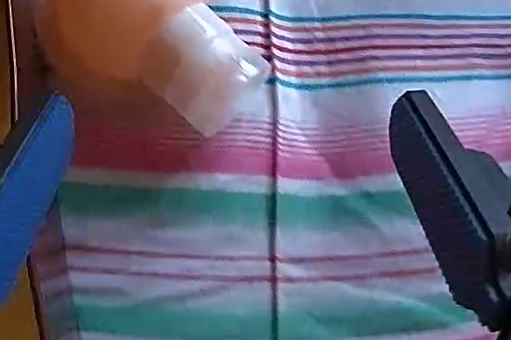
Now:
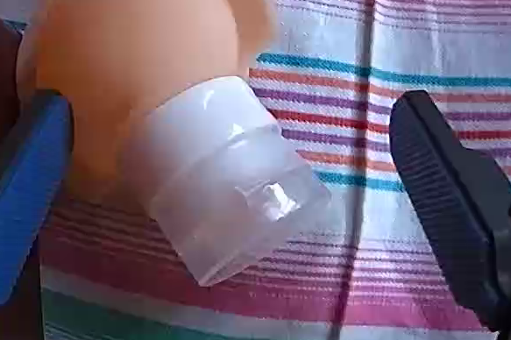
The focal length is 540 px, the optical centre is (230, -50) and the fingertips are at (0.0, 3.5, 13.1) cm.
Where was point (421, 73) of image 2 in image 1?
[303, 15]
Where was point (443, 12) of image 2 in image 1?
out of view
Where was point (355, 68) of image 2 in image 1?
[260, 12]
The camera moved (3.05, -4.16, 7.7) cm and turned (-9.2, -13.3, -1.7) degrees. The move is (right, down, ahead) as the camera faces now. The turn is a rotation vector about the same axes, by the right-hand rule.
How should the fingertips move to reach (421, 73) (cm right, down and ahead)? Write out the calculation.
Match in image 1: (303, 15)
Lens distortion: large, but it mostly cancels out here
Corrected for the turn = (303, 15) rotated by (9.2, 13.3, 1.7) degrees = (436, -67)
Disparity in y = -67 - 73 = -140 px
Pixels from centre = -67 - (-50) = -17 px
Depth = (focal length × move down - pixels from centre × move ahead) / disparity = (540 × (-4.16) - (-17) × 7.7) / (-140) = (-2246.4 - (-130.9)) / (-140) = -2115.5 / (-140) = 15.1 cm
Right of the camera ≈ 5.7 cm
Down from the camera ≈ 3.7 cm
From the fingertips = (right, down, depth) - fingertips = (5.7, 3.7, 15.1) - (0.0, 3.5, 13.1) = (5.7, 0.2, 2.0) cm
Between the fingers? no
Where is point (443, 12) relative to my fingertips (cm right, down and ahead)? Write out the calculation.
Match in image 1: out of view, so can't triangulate
Depth ≈ 14.9 cm
Right of the camera ≈ 6.3 cm
Down from the camera ≈ 1.8 cm
From the fingertips = (right, down, depth) - fingertips = (6.3, 1.8, 14.9) - (0.0, 3.5, 13.1) = (6.3, -1.7, 1.8) cm
Between the fingers? no
